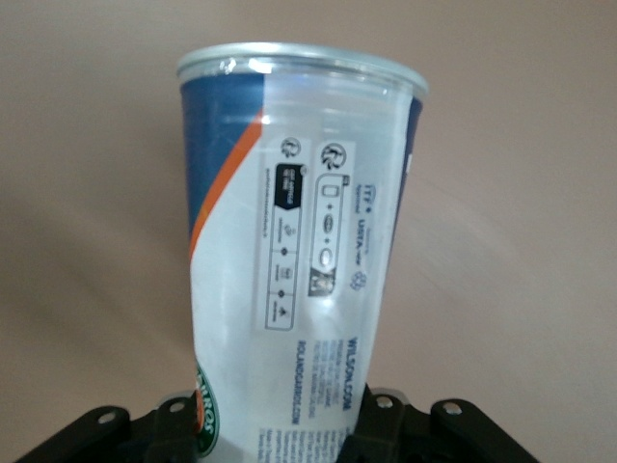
Is a can visible? Format: JSON
Answer: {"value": true}
the camera and the spot at pixel (353, 134) less than 2 inches apart? Format: JSON
Answer: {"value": false}
So how far away from us is the spot at pixel (252, 237) in this picture, in inches? No need to be exact. Format: JSON
Answer: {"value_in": 4}
